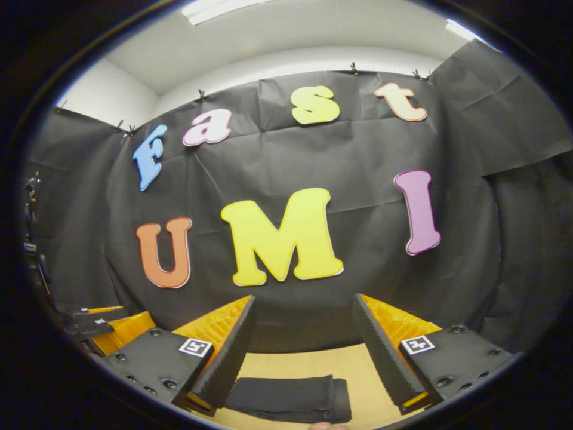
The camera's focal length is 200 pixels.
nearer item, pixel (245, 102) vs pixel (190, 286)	Pixel (190, 286)
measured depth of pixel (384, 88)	744 mm
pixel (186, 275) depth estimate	716 mm
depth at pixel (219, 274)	679 mm
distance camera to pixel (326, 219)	652 mm
